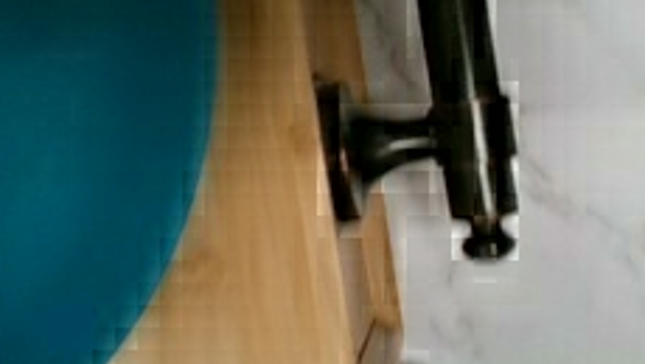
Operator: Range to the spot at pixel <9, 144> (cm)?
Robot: 23.3 centimetres.
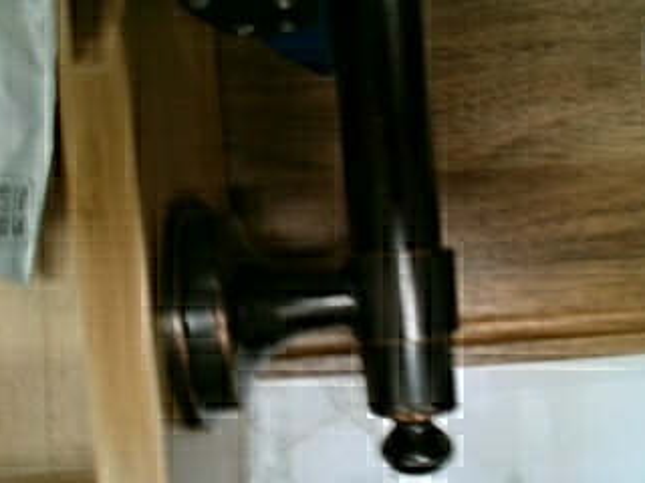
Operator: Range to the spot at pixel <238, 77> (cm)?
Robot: 20.9 centimetres.
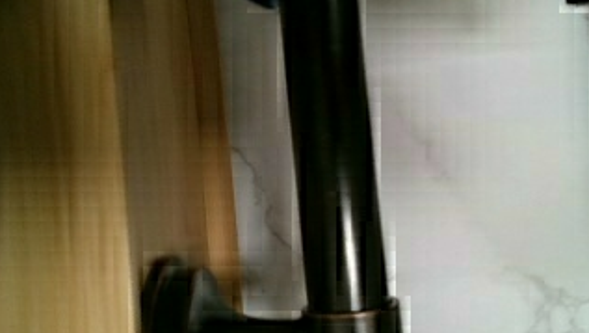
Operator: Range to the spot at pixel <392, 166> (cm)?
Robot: 23.1 centimetres.
